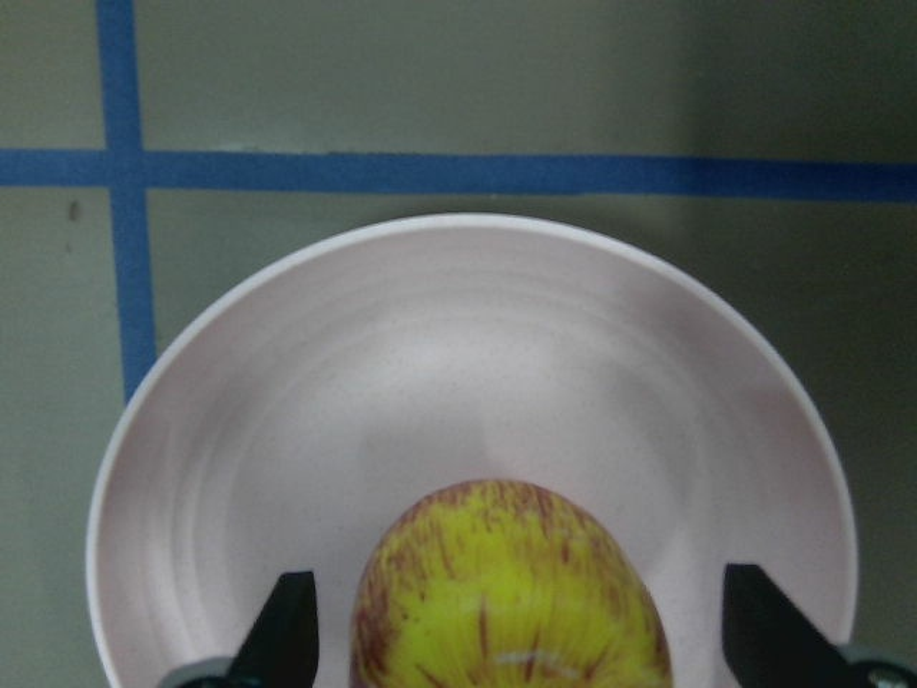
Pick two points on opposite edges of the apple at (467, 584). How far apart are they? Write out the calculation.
Physical size ≈ 6.2 cm
Endpoints: (360, 584), (642, 584)
Size in pixels = 642 - 360 = 282 px
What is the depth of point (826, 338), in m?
0.184
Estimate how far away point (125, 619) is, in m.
0.179
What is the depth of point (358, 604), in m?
0.146
